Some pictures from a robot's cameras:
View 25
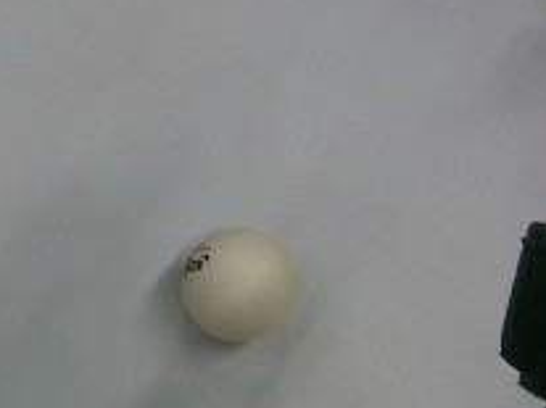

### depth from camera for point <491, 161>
281 mm

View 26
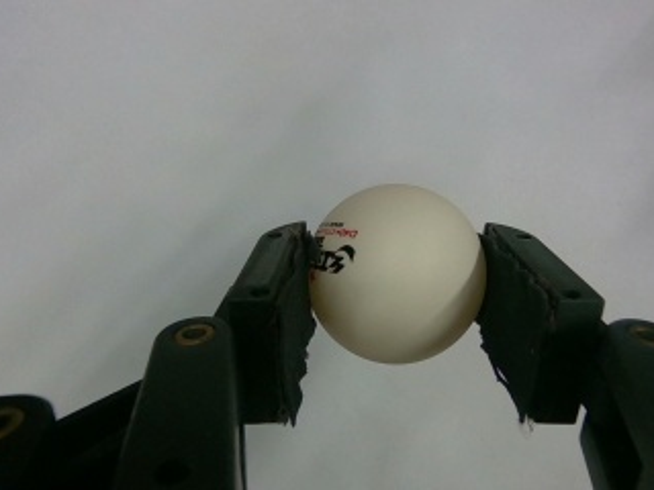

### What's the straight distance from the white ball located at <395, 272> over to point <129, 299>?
167 mm

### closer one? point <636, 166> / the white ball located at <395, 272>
The white ball located at <395, 272>

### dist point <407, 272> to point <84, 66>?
231 mm

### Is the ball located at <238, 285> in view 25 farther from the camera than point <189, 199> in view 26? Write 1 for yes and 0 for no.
0

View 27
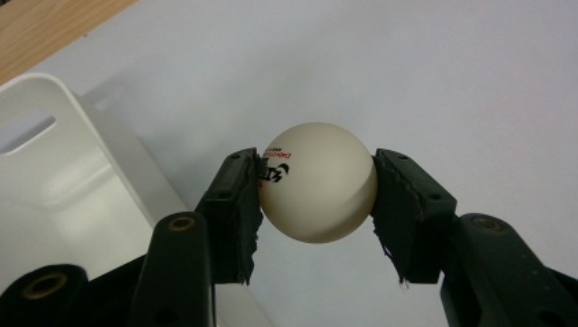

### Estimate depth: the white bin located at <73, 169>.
236 mm

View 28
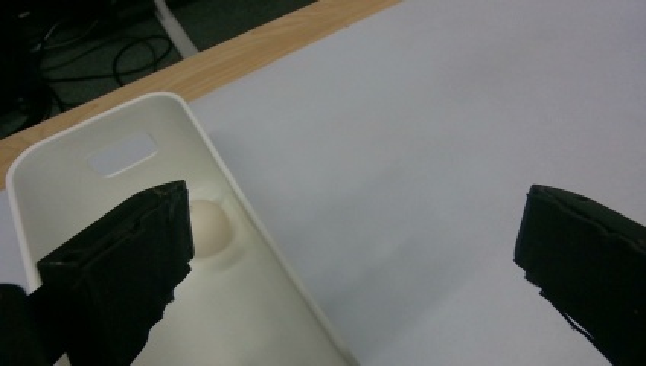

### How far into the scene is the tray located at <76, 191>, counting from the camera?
207 mm

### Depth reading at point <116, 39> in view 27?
264 mm

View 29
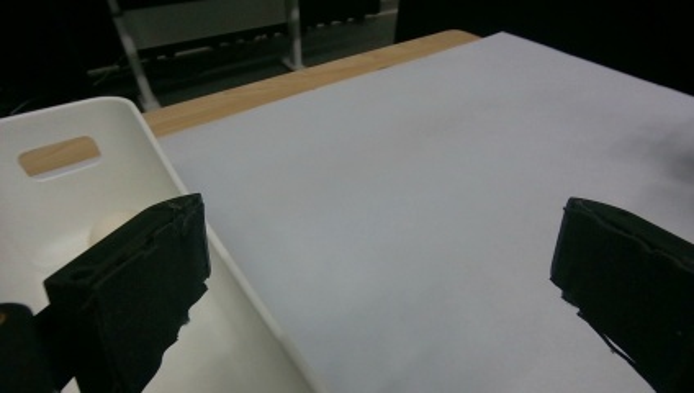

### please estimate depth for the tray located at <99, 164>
238 mm

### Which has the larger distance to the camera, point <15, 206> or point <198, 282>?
Point <15, 206>

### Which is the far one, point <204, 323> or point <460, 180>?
Point <460, 180>

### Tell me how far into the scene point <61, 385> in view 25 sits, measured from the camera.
193 mm

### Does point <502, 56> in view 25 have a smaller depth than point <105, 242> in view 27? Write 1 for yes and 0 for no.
0

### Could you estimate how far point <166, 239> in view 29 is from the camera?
71 mm

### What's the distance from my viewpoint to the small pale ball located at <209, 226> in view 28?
249 mm

